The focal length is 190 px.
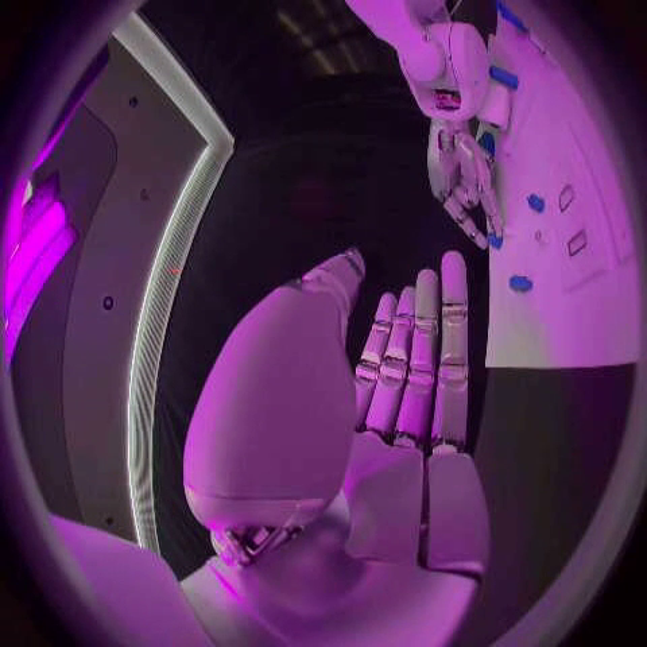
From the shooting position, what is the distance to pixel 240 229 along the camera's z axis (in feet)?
2.335

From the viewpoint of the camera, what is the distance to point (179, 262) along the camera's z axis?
83.7cm

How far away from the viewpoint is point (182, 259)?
2.787 feet

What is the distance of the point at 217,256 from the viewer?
0.739 m

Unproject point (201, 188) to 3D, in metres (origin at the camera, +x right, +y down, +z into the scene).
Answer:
(-0.824, -0.718, 0.926)

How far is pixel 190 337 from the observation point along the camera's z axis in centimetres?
69.2

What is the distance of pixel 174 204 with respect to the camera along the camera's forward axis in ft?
2.615

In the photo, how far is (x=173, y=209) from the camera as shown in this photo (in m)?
0.794

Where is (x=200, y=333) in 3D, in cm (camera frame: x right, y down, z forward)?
(-53.2, 3.3, 67.2)

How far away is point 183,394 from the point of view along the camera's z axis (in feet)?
2.107

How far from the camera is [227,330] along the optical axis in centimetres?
62.6
